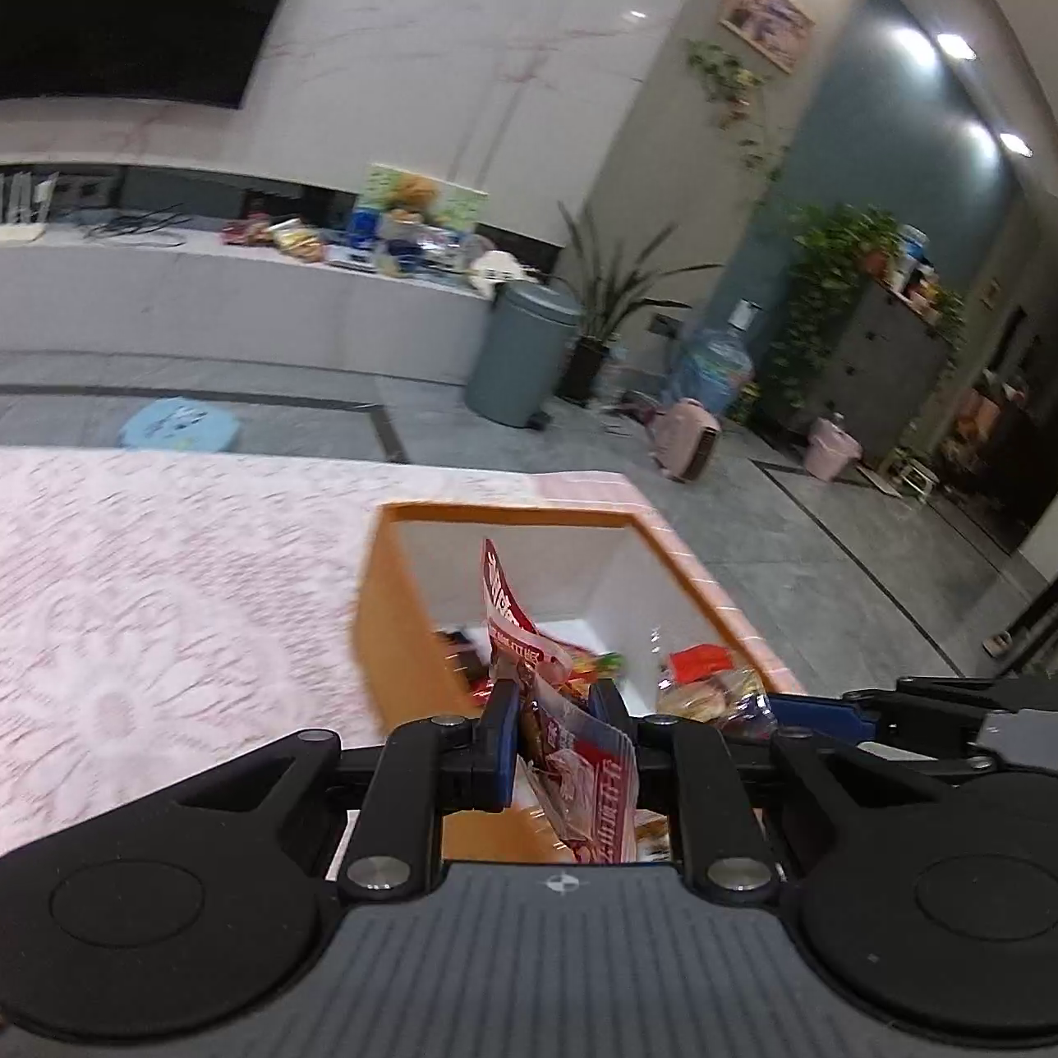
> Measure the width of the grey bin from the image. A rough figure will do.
0.24 metres wide.
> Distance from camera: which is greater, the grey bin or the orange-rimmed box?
The grey bin, I'd say.
